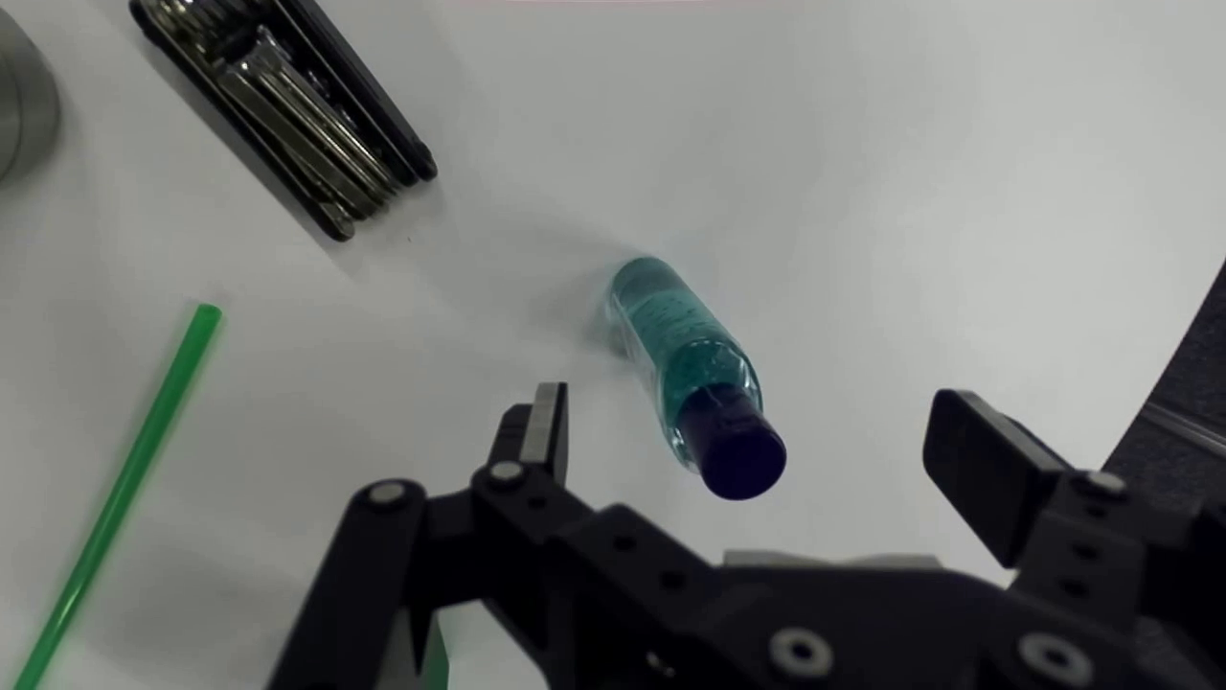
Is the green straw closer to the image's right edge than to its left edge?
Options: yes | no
no
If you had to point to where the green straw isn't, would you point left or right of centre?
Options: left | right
right
